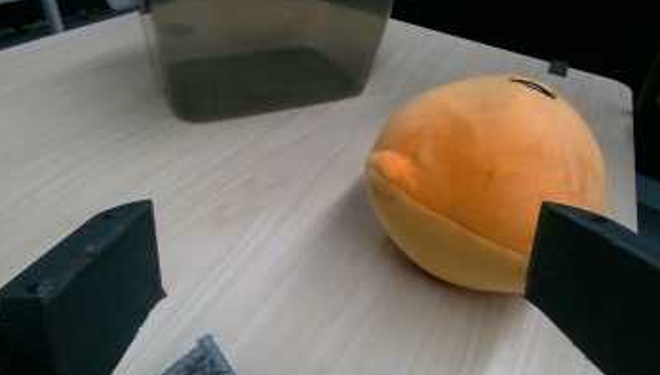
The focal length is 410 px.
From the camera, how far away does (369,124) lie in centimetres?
38.1

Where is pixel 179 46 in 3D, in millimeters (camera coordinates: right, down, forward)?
(-114, -107, 306)

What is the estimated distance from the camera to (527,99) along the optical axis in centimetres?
22.0

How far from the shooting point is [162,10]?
0.940 feet

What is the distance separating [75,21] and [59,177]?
2.395 meters

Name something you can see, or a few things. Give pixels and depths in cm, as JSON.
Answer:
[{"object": "box", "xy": [259, 44], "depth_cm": 33.0}]

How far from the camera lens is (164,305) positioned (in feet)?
0.703

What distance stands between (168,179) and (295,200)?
0.307ft

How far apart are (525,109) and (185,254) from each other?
0.204 m

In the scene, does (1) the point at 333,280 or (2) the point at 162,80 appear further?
(2) the point at 162,80

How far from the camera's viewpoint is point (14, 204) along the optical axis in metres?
0.254

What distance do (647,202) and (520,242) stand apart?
1493 mm

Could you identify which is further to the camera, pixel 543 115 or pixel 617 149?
pixel 617 149

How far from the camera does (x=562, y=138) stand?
8.26 inches

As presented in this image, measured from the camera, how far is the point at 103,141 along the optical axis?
1.038 ft

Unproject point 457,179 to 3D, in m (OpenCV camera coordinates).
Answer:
(0.060, -0.004, 0.200)

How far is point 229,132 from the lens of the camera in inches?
13.62
